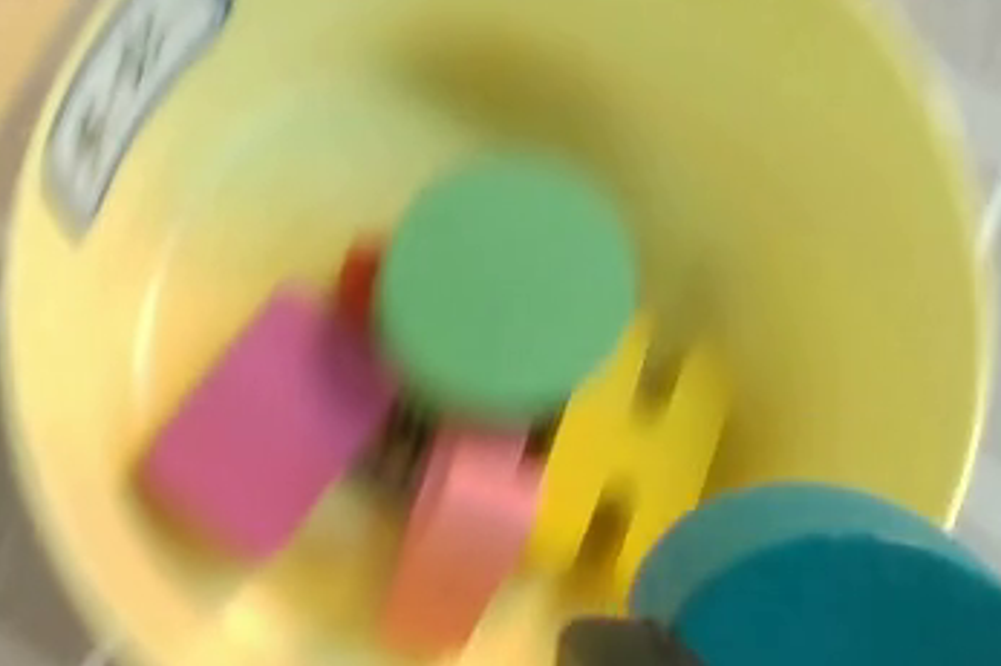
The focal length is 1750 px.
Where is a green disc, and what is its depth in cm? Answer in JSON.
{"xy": [506, 283], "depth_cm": 23.9}
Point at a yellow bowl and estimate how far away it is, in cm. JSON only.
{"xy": [791, 30], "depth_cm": 24.0}
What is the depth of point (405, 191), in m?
0.265
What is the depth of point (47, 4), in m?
0.266
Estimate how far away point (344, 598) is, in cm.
24.9
